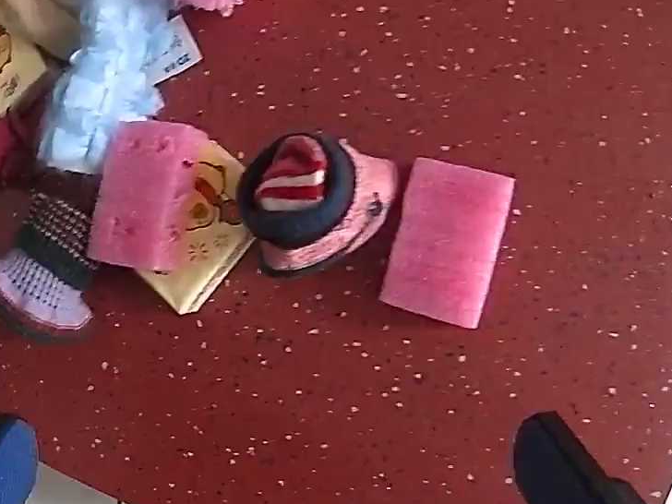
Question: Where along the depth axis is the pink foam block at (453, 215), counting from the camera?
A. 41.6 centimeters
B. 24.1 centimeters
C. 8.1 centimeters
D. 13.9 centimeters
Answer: B. 24.1 centimeters

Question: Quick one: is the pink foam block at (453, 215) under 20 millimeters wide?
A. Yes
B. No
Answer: B. No

